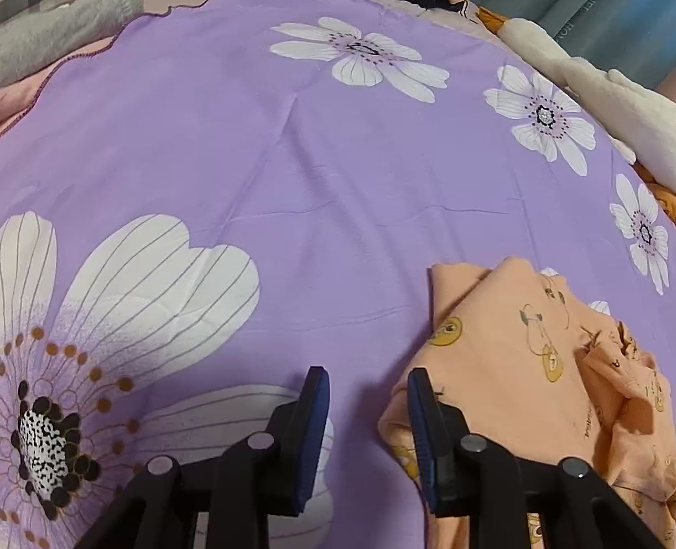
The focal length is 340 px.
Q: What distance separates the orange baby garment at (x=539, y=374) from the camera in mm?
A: About 156 mm from the camera.
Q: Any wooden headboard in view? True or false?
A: false
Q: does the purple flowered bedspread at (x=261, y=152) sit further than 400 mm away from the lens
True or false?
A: false
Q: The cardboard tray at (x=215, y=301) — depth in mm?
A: I don't see a cardboard tray.
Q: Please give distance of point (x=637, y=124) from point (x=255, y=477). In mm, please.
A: The distance is about 861 mm.
